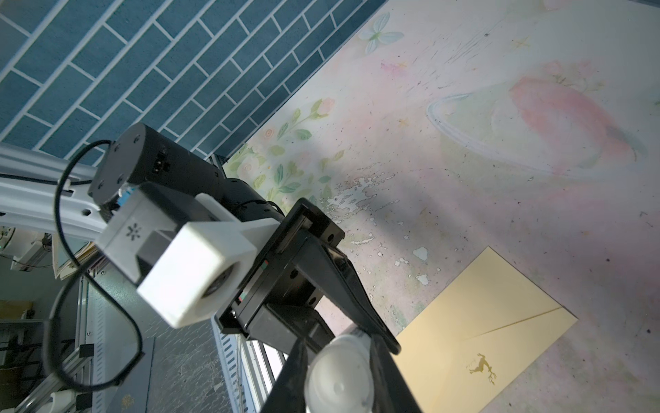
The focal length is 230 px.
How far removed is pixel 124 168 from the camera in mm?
149

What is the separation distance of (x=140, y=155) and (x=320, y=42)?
0.610 metres

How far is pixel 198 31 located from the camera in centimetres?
46.6

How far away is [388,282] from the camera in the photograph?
355mm

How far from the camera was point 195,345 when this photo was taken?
46.1 cm

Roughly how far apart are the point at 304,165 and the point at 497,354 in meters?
0.428

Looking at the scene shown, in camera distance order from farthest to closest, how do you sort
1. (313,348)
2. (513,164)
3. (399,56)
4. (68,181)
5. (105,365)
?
(105,365)
(399,56)
(513,164)
(68,181)
(313,348)

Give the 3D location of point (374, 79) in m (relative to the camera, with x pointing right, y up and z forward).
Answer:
(0.085, 0.276, 0.501)

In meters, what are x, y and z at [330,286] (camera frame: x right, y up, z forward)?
(-0.003, -0.040, 0.141)

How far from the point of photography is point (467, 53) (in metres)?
0.428

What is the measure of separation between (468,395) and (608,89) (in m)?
0.426

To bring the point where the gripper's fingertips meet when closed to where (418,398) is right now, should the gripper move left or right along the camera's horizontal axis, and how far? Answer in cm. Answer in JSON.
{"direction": "right", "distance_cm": 10.5}

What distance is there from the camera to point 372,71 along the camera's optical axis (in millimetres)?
511

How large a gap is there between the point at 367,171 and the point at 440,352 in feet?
0.938

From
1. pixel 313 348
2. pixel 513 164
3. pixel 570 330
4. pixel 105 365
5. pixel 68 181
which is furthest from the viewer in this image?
pixel 105 365

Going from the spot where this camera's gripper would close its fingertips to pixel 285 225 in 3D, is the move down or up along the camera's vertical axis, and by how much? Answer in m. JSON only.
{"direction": "up", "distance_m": 0.044}

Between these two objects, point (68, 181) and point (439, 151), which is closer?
point (68, 181)

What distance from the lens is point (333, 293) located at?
0.139 metres

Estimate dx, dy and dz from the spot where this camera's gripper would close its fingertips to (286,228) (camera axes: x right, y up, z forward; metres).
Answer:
(-0.033, 0.042, 0.066)

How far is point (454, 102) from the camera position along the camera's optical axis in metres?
0.408

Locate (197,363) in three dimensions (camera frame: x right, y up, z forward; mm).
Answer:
(-265, -263, 445)

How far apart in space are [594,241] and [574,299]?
0.070 metres

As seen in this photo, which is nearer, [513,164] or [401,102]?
[513,164]

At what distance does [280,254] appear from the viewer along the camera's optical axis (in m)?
0.155

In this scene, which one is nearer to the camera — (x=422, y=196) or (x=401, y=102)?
(x=422, y=196)

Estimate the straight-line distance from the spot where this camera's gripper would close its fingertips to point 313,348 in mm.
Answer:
50

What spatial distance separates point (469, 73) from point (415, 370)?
0.461 meters
